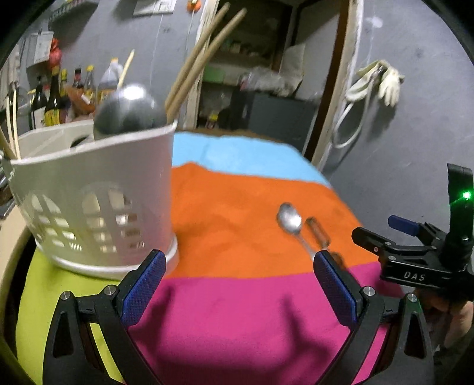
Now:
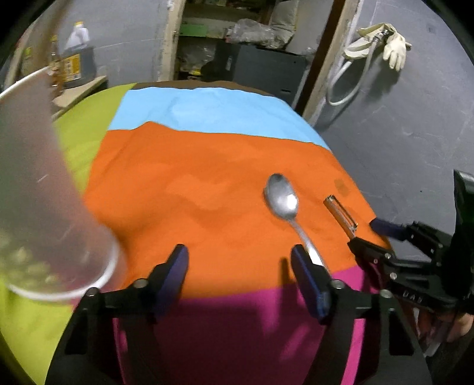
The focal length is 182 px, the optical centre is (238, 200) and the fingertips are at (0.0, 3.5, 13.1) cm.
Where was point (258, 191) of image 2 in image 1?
[273, 215]
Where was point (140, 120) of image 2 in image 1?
[183, 160]
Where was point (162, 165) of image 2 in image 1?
[201, 195]
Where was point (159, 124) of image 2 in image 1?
[198, 165]
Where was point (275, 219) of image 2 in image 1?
[285, 234]
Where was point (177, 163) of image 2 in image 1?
[213, 194]
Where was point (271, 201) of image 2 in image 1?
[282, 222]
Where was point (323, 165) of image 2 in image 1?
[322, 197]
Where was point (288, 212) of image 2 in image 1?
[294, 229]
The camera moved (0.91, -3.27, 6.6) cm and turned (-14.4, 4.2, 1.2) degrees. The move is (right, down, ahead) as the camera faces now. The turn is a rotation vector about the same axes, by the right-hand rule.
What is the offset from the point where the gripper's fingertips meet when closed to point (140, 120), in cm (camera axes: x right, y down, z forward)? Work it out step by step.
In image 1: (183, 160)
Lens distortion: too large to triangulate
Depth ≈ 19.8 cm
Right of the camera ≈ -12.8 cm
Down from the camera ≈ -10.5 cm
Offset = (right, down, depth) - fingertips = (-12.8, -10.5, 19.8) - (0.0, 3.5, 13.1) = (-12.8, -14.0, 6.7) cm
If I closed now, would that point be between the fingertips? no
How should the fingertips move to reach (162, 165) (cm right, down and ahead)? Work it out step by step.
In image 1: (201, 195)
Lens distortion: too large to triangulate
Depth ≈ 16.8 cm
Right of the camera ≈ -7.5 cm
Down from the camera ≈ -3.4 cm
Offset = (right, down, depth) - fingertips = (-7.5, -3.4, 16.8) - (0.0, 3.5, 13.1) = (-7.5, -6.9, 3.7) cm
If I closed now, would that point be between the fingertips? no
